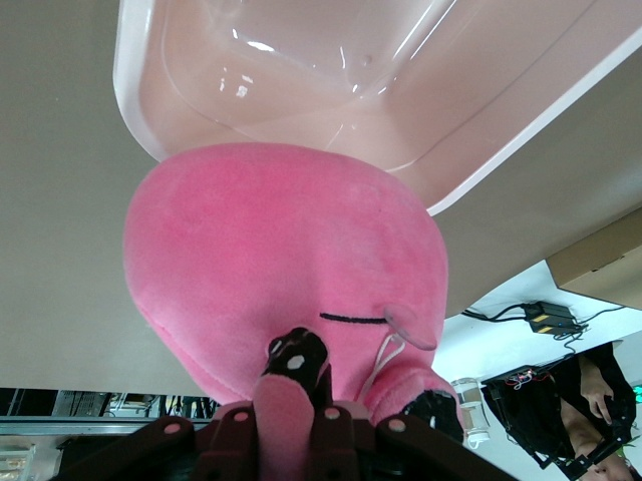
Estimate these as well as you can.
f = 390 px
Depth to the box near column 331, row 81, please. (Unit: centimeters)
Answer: 33.7 cm
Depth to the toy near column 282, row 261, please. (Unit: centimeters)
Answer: 17.7 cm
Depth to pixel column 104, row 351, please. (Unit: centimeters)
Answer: 81.6 cm
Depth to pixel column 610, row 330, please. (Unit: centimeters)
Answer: 104.0 cm
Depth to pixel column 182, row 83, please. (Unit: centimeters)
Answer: 29.9 cm
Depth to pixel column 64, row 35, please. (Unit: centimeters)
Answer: 30.4 cm
